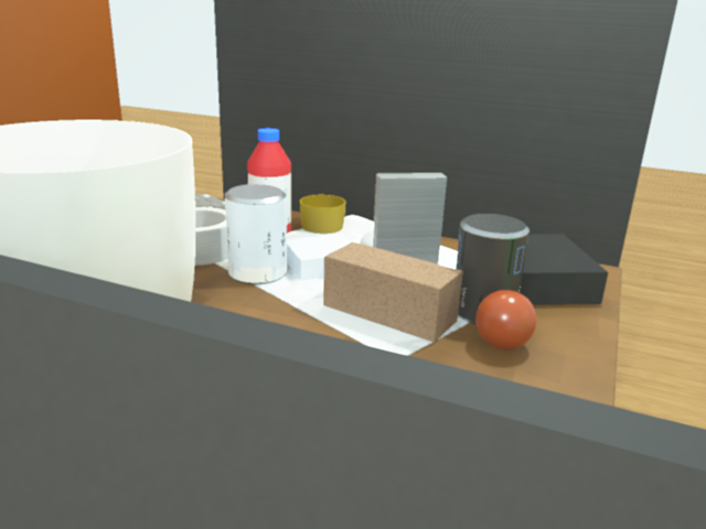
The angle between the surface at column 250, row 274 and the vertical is 0 degrees.
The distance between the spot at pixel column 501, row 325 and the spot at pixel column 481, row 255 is 83 mm.
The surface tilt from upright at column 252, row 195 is 88 degrees.
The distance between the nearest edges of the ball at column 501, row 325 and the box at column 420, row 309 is 29 mm.
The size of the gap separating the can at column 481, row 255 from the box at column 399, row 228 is 71 mm.
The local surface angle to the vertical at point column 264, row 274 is 0 degrees.
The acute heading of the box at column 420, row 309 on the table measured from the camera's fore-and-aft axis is 58 degrees.
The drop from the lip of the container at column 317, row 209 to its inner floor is 35 mm.
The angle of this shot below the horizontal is 23 degrees.
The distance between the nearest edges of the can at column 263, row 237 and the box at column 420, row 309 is 83 mm.
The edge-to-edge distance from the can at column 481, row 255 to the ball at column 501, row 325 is 5 mm.
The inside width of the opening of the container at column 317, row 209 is 67 mm.
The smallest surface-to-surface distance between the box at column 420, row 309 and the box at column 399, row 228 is 43 mm.
